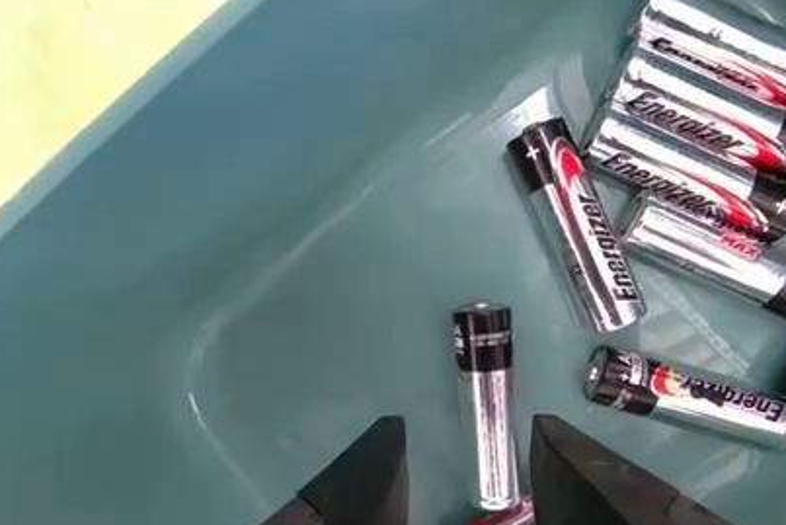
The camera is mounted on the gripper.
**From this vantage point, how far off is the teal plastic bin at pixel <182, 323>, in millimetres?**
158 mm from the camera.

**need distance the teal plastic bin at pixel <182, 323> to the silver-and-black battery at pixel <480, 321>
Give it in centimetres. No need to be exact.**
Straight line: 7 cm.

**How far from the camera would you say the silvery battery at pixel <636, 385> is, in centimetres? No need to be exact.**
It's roughly 15 cm from the lens.

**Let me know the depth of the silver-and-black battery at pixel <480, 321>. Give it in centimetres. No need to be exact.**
Maybe 15 cm.

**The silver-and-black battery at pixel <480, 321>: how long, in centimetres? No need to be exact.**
I'd guess 5 cm.

